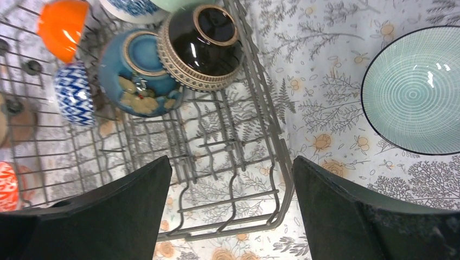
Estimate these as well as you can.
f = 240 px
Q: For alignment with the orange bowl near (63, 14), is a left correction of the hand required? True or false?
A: true
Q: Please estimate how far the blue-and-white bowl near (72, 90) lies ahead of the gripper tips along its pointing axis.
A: 19.1 cm
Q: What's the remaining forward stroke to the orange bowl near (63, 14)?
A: 30.4 cm
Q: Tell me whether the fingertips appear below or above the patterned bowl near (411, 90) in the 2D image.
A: below
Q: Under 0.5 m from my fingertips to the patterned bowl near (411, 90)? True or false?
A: true
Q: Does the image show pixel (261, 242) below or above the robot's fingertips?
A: below
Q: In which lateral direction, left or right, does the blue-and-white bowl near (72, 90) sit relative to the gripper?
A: left
